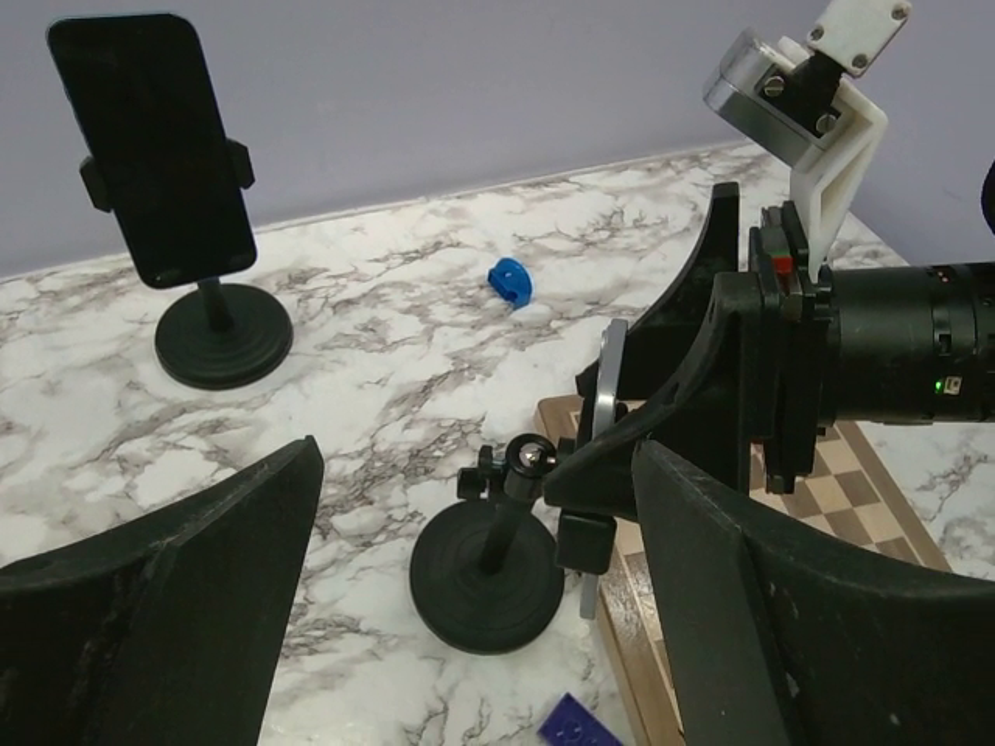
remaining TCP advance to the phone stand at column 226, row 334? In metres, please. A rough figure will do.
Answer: 0.28 m
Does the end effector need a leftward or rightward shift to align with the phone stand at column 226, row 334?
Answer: left
